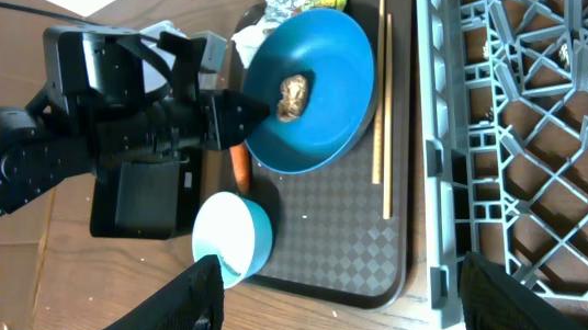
Give the fingertip-relative position of the bowl located at 316,46, gripper frame. A rough figure will do. Answer: 41 millimetres to the left / 5 millimetres up / 411 millimetres forward
How far is the carrot located at 237,170 from where the fingertips are? A rough figure will do. Answer: about 435 millimetres
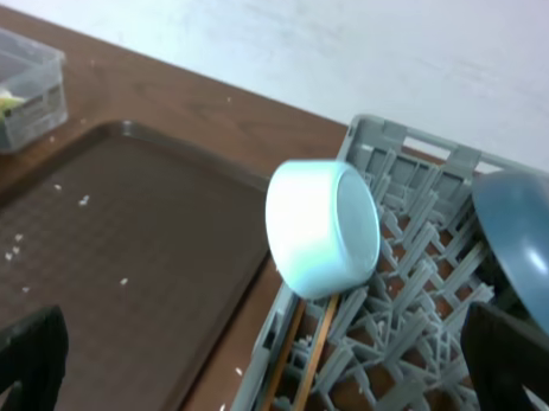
How far is the small white cup located at 321,214 from where the fingertips are? A rough figure will do. Answer: about 183 millimetres
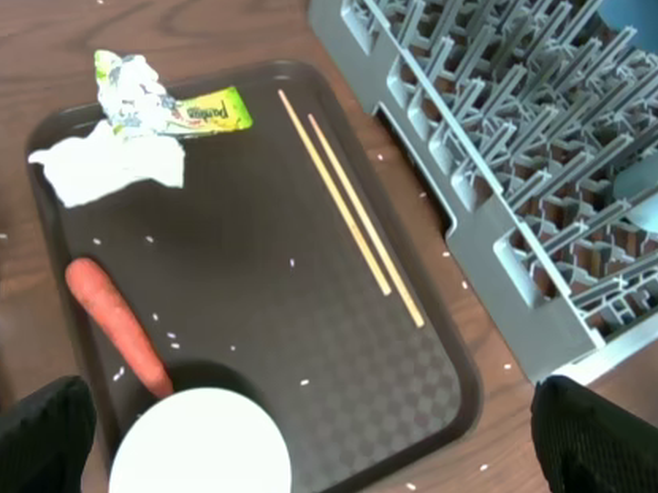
How far is the carrot located at 87,282 from where the fingertips are? A rough figure will do. Answer: about 359 millimetres
